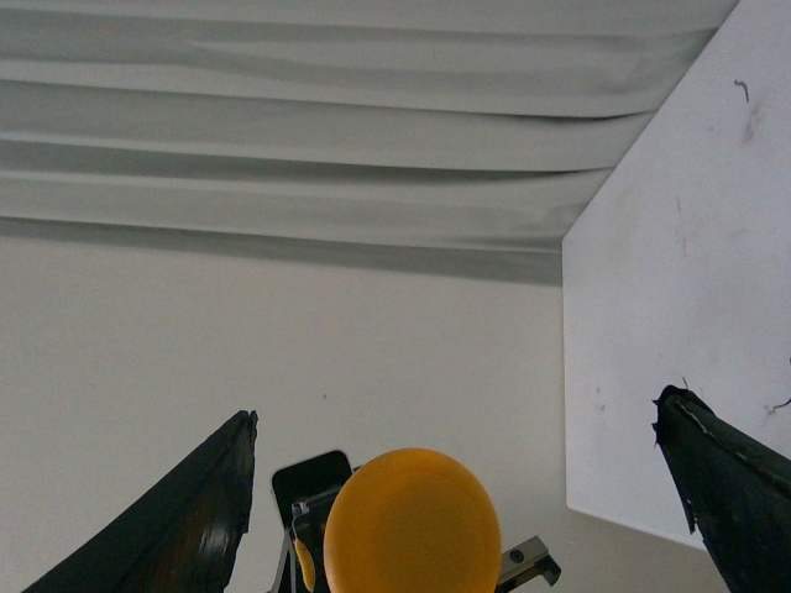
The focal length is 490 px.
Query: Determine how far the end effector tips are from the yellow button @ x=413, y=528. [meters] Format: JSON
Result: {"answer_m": 0.022}
